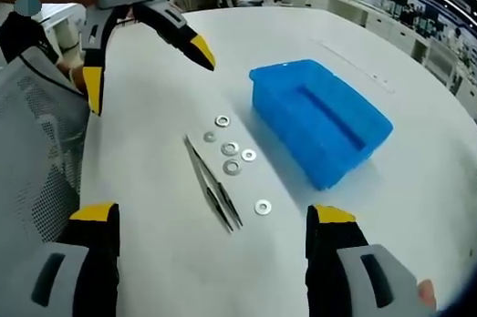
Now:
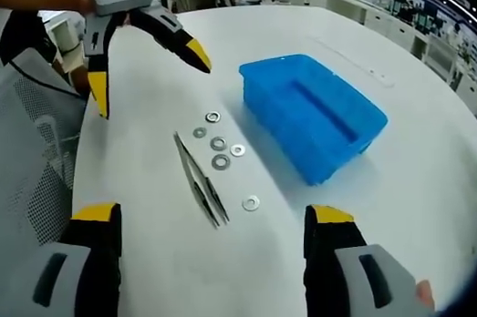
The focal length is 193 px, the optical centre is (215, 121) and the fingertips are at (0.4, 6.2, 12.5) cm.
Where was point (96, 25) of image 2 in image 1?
[96, 17]
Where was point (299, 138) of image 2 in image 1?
[308, 143]
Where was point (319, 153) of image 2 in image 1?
[327, 159]
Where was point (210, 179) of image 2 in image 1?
[222, 185]
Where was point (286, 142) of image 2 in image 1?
[295, 147]
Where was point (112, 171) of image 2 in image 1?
[119, 174]
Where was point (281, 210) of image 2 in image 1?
[291, 215]
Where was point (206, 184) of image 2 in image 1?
[219, 189]
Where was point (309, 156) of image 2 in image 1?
[318, 161]
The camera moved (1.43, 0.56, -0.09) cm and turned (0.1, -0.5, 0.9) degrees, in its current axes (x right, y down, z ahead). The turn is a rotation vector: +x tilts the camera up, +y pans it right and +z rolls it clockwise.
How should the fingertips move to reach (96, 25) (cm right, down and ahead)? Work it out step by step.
Match in image 1: (96, 17)
Lens distortion: too large to triangulate
Depth ~ 17.2 cm
Right of the camera ~ -13.8 cm
Down from the camera ~ -11.2 cm
From the fingertips = (right, down, depth) - fingertips = (-13.8, -11.2, 17.2) - (0.4, 6.2, 12.5) = (-14.2, -17.4, 4.7) cm
Would the fingertips close on that exact spot? no
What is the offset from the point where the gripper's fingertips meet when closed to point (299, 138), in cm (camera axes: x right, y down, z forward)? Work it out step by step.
Match in image 1: (308, 143)
Lens distortion: too large to triangulate
Depth ~ 16.7 cm
Right of the camera ~ 7.8 cm
Down from the camera ~ 1.6 cm
From the fingertips = (right, down, depth) - fingertips = (7.8, 1.6, 16.7) - (0.4, 6.2, 12.5) = (7.4, -4.6, 4.2) cm
Would the fingertips close on that exact spot? no
